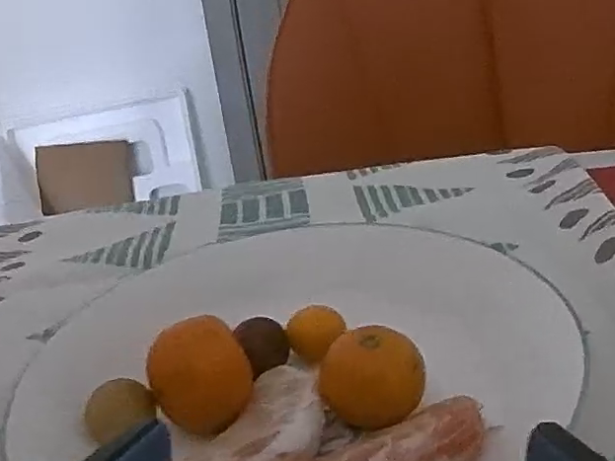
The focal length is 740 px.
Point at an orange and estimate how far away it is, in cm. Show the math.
Position in the image: (199, 371)
Opposite edges: (157, 398), (245, 354)
Size in the image = √((245 - 157)² + (398 - 354)²) = 98 px
Physical size ≈ 3.7 cm
Distance from the camera = focal length · physical size / size in the image = 740 · 3.7 / 98 = 27.9 cm
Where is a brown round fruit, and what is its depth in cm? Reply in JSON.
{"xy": [101, 416], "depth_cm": 26.3}
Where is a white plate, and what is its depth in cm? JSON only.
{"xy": [496, 332], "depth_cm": 28.1}
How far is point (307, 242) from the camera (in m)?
0.347
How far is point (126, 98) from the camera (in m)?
1.702
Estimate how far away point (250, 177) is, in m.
1.794
